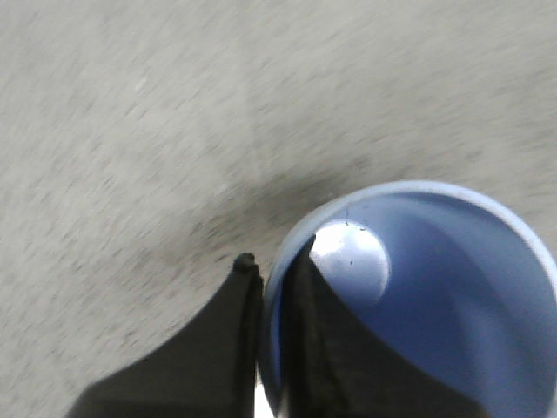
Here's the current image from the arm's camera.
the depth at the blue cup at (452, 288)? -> around 15.6 cm
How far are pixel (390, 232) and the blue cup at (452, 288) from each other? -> around 3.6 cm
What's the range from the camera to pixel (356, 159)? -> around 26.3 cm
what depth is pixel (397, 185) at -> around 12.7 cm
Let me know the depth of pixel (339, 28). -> around 27.9 cm
